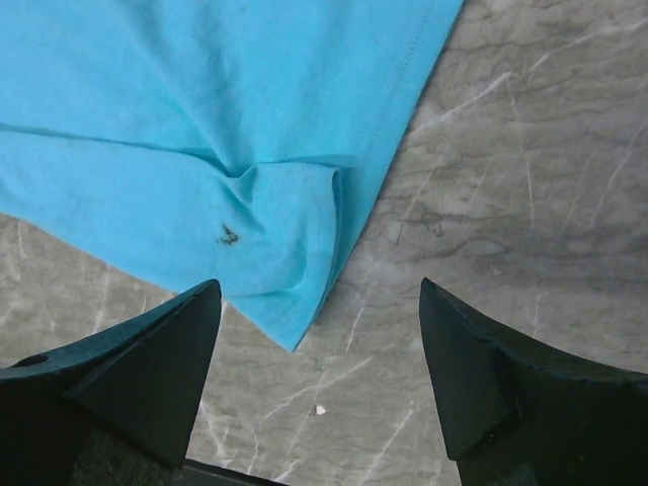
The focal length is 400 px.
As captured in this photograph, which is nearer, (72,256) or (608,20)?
(608,20)

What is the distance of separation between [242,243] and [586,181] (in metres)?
0.168

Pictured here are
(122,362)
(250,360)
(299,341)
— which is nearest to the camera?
(122,362)

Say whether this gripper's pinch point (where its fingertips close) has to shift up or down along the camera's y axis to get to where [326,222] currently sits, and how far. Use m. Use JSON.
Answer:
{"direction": "up", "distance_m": 0.028}

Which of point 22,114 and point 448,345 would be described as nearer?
point 448,345

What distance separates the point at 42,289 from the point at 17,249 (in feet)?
0.103

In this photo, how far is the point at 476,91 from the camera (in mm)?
167

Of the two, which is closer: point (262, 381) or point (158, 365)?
point (158, 365)

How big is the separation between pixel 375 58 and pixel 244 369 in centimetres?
19.4

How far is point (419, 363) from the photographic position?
8.53 inches

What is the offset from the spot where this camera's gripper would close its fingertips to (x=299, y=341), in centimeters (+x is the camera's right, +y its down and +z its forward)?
(-1.3, 3.8, 7.3)

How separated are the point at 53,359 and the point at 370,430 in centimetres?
20.5

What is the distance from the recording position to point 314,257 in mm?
207

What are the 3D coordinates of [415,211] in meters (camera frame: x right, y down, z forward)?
(0.040, -0.014, 0.190)

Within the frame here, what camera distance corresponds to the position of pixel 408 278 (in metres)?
0.202

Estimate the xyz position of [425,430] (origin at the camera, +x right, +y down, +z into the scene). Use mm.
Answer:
(55, 110, 230)

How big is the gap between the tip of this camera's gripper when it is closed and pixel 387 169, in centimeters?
7.1

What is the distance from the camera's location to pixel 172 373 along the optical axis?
0.345 feet

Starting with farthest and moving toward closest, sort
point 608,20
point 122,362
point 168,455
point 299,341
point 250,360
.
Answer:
point 250,360 > point 299,341 > point 608,20 > point 168,455 > point 122,362

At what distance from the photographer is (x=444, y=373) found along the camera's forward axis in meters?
0.113

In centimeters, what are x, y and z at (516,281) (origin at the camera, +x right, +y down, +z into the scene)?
(8.8, 1.9, 18.8)

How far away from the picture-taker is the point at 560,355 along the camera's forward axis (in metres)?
0.080

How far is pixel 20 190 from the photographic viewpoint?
254mm

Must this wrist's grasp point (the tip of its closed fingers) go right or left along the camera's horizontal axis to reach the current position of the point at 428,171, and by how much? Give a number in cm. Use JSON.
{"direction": "right", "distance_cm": 5.0}

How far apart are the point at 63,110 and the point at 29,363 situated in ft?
0.671

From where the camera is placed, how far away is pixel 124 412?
0.266 ft

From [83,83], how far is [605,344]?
0.983 ft
